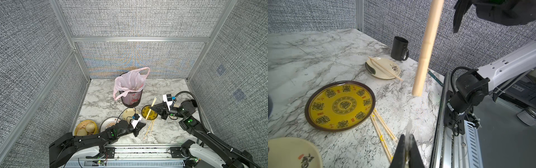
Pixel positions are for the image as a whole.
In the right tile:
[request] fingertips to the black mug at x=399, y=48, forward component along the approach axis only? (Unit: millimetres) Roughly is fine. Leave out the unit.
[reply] 447
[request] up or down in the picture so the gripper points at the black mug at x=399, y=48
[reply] up
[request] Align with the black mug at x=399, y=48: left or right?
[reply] left
